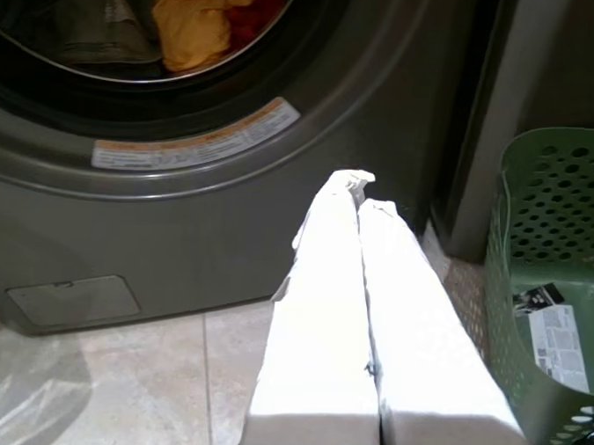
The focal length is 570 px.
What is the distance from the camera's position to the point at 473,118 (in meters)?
0.73

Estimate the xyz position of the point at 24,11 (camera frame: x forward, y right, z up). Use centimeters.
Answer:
(77.7, -36.6, 28.2)

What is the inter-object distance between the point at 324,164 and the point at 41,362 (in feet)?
1.77

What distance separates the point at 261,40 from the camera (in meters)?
0.69

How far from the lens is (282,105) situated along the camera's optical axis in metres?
0.67

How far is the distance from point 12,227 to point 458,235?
0.63m

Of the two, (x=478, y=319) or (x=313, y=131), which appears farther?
(x=478, y=319)

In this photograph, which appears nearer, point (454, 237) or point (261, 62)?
point (261, 62)

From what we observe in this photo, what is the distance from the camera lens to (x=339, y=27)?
0.61 meters

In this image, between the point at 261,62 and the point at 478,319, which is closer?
the point at 261,62

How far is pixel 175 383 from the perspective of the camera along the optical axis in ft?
2.79

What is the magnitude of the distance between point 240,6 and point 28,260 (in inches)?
16.72

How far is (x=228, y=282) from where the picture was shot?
86.5cm

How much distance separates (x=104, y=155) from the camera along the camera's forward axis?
2.181 ft

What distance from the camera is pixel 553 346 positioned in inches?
33.57

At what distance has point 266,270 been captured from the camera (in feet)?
2.83

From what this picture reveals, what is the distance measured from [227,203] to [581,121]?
0.45 meters

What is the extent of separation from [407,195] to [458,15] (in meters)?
0.27

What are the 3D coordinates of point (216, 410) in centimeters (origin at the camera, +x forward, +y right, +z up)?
(82.2, -11.8, -27.2)

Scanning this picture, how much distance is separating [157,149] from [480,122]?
402mm

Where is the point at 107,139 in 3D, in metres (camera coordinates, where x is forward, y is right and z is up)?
(0.656, -0.215, 0.094)
